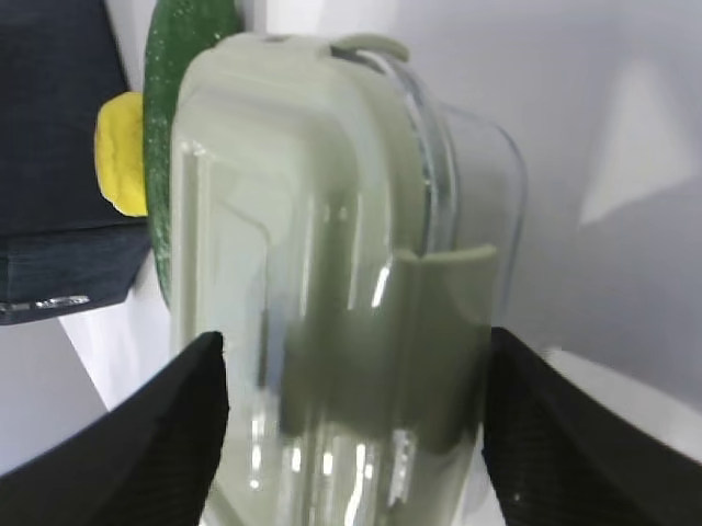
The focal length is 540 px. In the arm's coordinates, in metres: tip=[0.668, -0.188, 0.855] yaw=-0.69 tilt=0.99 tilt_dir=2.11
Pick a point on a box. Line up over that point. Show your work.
Box: pixel (329, 284)
Spot straight below the gripper: (348, 356)
Gap right in the picture ≈ 0.012 m, after correcting for the viewing angle (in raw pixels, the point is left of the landing spot)
Gap up in the picture ≈ 0.020 m
Picture right, in the arm's axes = (cos(yaw), sin(yaw)) = (cos(-0.69), sin(-0.69)) = (0.771, -0.637)
Picture up, in the arm's axes = (-sin(yaw), cos(yaw)) = (0.637, 0.771)
Move = gap right × picture right + gap up × picture up = 0.012 × (0.771, -0.637) + 0.020 × (0.637, 0.771) = (0.022, 0.008) m
New position = tip + move = (0.668, -0.188) + (0.022, 0.008) = (0.690, -0.180) m
Length of the move = √(0.022² + 0.008²) = 0.023 m
Already lined up (within 0.02 m)? 0.023 ≥ 0.02, so no
